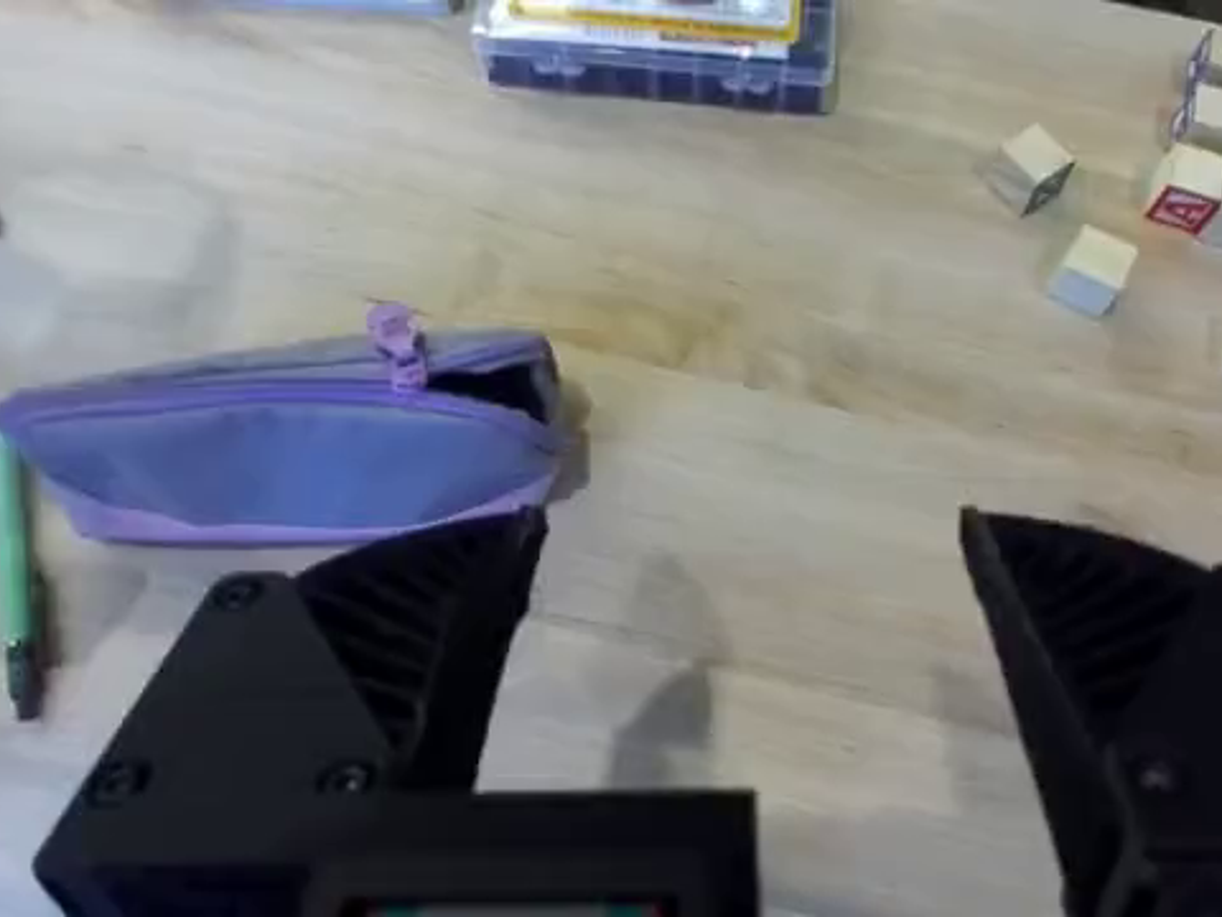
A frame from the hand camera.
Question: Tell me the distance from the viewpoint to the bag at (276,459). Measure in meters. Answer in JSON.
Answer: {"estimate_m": 0.37}

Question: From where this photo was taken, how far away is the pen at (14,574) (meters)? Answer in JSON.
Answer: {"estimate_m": 0.41}

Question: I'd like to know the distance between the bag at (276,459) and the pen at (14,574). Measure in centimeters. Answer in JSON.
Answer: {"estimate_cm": 15}

